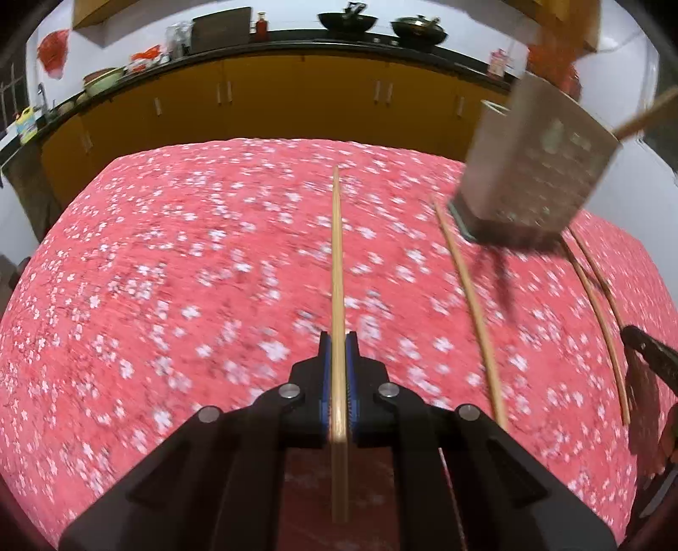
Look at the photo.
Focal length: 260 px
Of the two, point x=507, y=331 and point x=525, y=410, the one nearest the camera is point x=525, y=410.
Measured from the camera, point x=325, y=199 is 21 cm away.
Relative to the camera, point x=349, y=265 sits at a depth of 16 cm.
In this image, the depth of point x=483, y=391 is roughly 12 cm.
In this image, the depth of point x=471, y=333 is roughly 14 cm.
